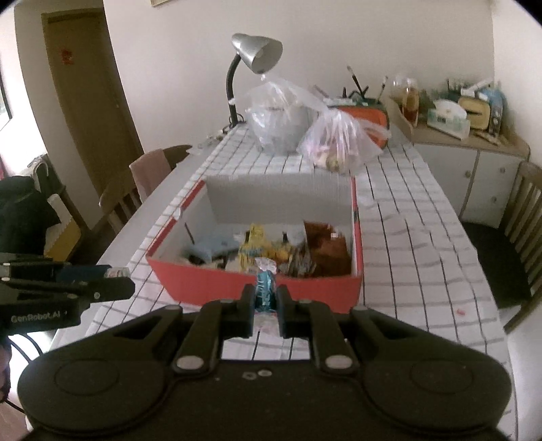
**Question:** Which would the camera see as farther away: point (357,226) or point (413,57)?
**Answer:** point (413,57)

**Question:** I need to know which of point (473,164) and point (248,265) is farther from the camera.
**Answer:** point (473,164)

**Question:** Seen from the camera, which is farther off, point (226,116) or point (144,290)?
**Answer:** point (226,116)

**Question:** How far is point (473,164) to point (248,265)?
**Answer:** around 878 mm

